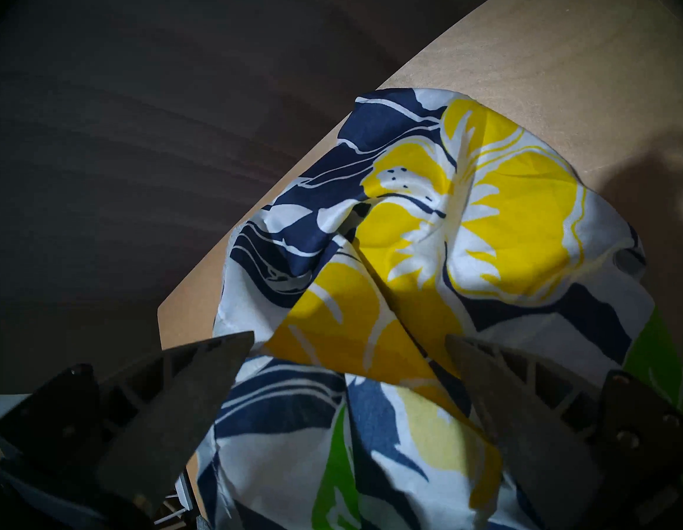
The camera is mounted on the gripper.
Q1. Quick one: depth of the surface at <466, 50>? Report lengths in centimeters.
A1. The surface at <466, 50> sits about 17.6 centimeters away.

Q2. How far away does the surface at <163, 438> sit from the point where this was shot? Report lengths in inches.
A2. 2.4 inches from the camera.

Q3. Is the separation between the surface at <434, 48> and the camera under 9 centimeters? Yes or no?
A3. no

